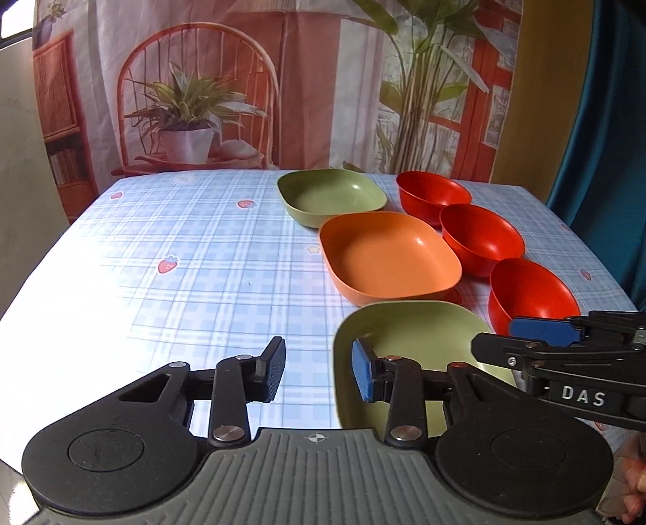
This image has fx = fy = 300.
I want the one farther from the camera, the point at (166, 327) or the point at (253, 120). the point at (253, 120)
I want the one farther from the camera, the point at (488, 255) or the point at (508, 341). the point at (488, 255)
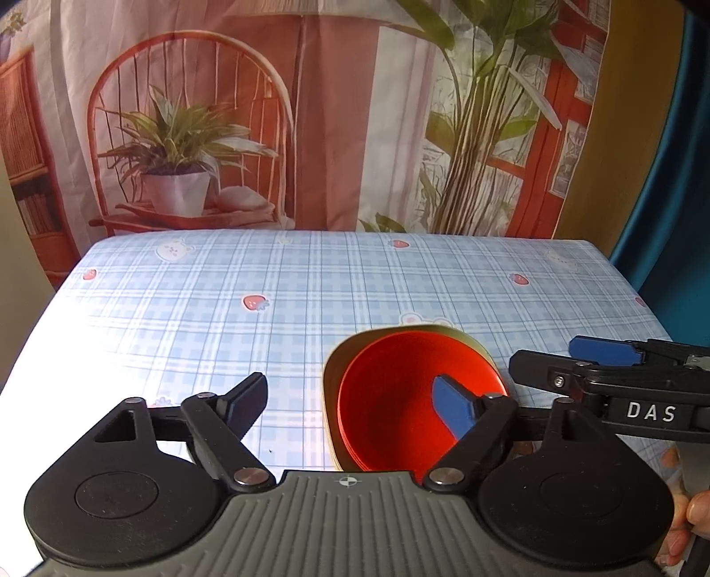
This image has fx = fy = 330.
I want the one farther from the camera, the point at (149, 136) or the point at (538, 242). the point at (538, 242)
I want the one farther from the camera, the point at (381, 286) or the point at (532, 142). the point at (532, 142)
